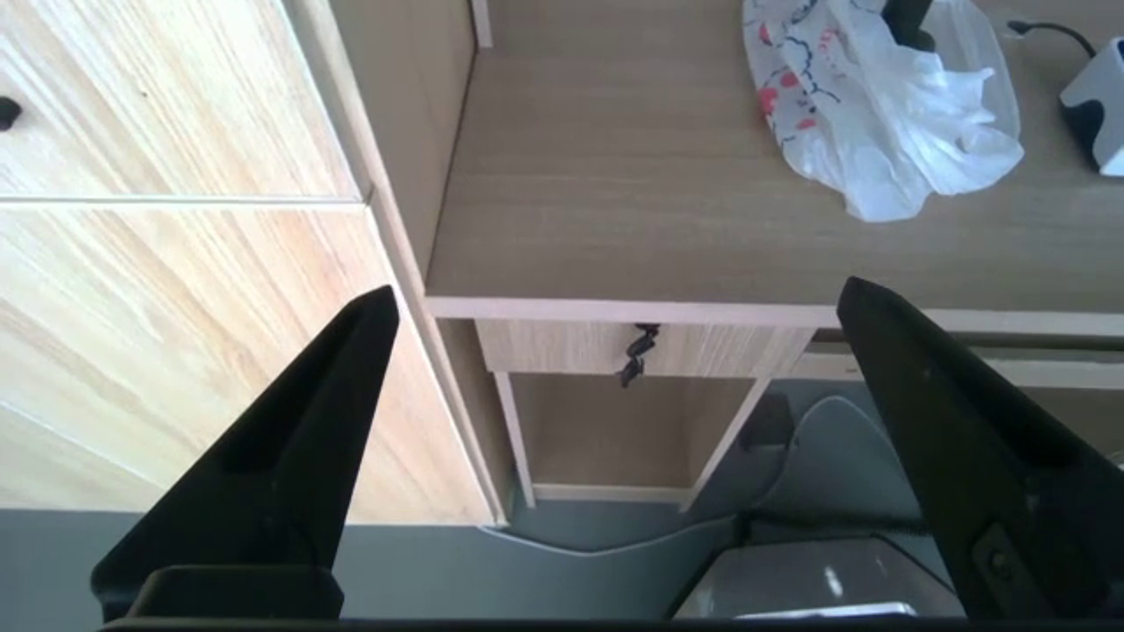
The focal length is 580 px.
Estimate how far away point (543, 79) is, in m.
0.57
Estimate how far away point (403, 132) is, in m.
0.37
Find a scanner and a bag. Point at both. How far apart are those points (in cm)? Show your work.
Scanner: pixel (1096, 106), depth ≈ 50.7 cm
Bag: pixel (879, 106), depth ≈ 41.5 cm
Difference in the image plane ≈ 24.3 cm
Depth difference = 50.7 - 41.5 = 9.2 cm
Total distance = √(difference in the image plane² + depth difference²) = √(24.3² + 9.2²) = 26.0 cm
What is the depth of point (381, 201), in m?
0.35
